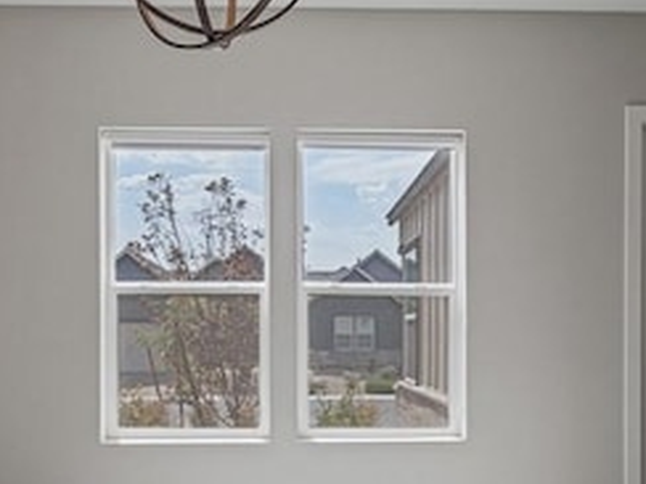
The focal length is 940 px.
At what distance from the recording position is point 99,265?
14.6 feet

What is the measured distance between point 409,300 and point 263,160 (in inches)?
38.8

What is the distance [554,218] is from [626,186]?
1.27ft

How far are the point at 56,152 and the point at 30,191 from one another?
0.22 m

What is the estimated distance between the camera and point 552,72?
184 inches

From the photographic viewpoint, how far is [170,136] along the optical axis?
180 inches

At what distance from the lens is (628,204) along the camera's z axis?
464 cm

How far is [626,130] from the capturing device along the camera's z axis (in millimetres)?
4678

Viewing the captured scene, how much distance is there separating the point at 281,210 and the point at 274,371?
2.54ft

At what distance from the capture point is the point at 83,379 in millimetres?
4394

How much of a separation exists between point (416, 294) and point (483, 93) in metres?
1.01

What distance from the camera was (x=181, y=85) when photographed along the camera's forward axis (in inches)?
179

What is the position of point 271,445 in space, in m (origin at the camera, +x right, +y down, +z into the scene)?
(-0.25, 0.98, 4.44)

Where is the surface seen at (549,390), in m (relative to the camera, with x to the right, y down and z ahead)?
(1.09, 0.72, 4.54)

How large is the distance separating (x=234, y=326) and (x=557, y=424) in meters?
1.64

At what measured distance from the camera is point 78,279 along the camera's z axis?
4.44 m

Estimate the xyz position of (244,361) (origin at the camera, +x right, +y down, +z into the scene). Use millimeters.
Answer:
(-381, 585, 4548)

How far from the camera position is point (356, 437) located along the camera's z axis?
4500 millimetres
